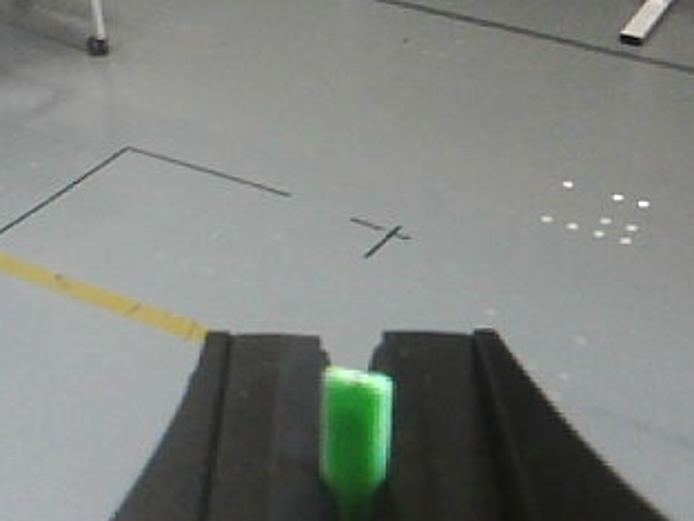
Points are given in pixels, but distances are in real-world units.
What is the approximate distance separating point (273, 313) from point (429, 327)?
266mm

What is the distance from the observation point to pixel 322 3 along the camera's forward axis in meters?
3.13

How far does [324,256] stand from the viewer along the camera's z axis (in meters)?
2.05

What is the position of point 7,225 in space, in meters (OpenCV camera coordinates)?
(-0.646, -0.069, 2.099)

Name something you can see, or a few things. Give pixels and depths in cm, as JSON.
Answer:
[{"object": "green spoon", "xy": [358, 426], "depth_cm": 10.2}]

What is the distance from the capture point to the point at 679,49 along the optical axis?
2926mm

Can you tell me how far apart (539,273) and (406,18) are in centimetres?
125.9

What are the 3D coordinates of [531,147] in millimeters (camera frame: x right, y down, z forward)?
(412, -252, 2436)

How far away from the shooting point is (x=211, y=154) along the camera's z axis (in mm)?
2363

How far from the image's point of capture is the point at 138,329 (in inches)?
72.98

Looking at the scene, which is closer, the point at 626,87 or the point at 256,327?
the point at 256,327

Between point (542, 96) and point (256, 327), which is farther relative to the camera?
point (542, 96)

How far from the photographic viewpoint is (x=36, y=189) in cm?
220.7

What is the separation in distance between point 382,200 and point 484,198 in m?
0.21

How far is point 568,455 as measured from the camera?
9.4cm

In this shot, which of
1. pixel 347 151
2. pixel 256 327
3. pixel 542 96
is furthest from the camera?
pixel 542 96

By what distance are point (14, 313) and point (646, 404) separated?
3.414ft

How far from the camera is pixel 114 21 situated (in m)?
2.96
